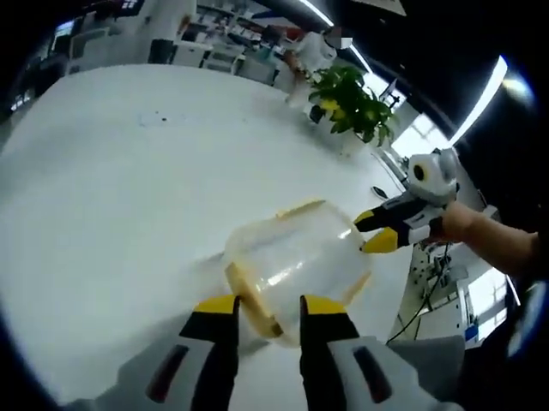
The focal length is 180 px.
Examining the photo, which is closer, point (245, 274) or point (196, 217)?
point (245, 274)

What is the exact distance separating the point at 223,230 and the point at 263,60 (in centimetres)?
317.6

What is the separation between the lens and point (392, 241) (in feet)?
0.596

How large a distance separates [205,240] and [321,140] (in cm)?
57.5

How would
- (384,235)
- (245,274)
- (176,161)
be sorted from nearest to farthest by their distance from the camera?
1. (245,274)
2. (384,235)
3. (176,161)

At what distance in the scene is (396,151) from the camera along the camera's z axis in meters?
3.536

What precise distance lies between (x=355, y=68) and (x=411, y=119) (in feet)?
14.839

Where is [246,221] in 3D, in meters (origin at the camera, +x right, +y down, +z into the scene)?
(-0.035, 0.013, 0.238)

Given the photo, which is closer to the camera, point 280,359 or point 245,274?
point 245,274

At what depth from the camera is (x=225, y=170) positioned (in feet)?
0.899

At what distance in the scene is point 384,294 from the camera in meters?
0.294

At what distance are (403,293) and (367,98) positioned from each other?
600 mm

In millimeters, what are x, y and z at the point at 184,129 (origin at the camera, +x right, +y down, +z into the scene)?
(-166, -153, 285)

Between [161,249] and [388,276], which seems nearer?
[161,249]

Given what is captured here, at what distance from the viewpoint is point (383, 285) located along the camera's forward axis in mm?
308

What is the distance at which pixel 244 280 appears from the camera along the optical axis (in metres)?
0.121

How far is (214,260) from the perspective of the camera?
0.184 meters

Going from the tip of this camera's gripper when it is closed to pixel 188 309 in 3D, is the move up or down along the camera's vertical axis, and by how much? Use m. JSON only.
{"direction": "down", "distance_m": 0.042}

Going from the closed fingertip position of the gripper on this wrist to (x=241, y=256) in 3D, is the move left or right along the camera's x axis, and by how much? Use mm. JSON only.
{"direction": "left", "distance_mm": 21}

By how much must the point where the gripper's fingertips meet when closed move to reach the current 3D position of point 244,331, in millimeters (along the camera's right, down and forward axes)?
(-26, 71, 28)

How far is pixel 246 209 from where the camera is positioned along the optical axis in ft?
0.821

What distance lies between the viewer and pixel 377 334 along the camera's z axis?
0.730 ft

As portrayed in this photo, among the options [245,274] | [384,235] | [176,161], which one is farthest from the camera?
[176,161]

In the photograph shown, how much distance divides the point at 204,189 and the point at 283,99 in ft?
2.489

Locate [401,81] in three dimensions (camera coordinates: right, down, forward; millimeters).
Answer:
(3328, -3352, 2838)

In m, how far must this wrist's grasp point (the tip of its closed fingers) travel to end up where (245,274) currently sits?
0.018

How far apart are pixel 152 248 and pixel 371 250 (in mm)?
247
